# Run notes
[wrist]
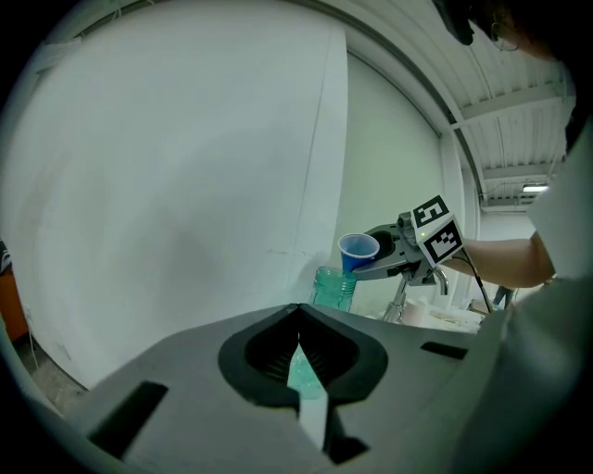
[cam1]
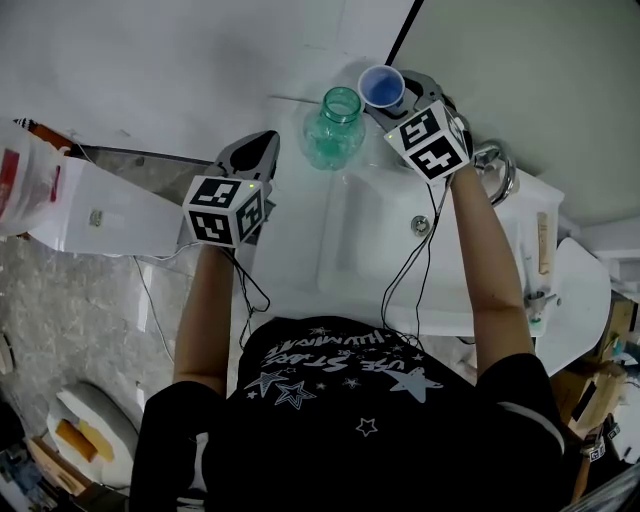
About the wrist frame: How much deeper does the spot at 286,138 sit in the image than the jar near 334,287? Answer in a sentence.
The depth offset of the spot at 286,138 relative to the jar near 334,287 is 9.1 cm.
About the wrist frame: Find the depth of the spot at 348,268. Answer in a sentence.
The distance from the camera to the spot at 348,268 is 24.0 cm.
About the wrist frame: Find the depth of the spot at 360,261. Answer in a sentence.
From the look of it, the spot at 360,261 is 22.2 cm from the camera.
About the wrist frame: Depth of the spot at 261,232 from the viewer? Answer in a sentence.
The scene depth at the spot at 261,232 is 27.7 cm.
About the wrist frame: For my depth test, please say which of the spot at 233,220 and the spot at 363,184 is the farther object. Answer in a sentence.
Of the pair the spot at 233,220 and the spot at 363,184, the one farther out is the spot at 363,184.
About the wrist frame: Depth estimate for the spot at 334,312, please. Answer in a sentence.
The z-distance from the camera to the spot at 334,312 is 9.3 cm.
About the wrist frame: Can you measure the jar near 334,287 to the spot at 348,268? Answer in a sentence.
As the crow flies, the jar near 334,287 to the spot at 348,268 is 6.8 cm.
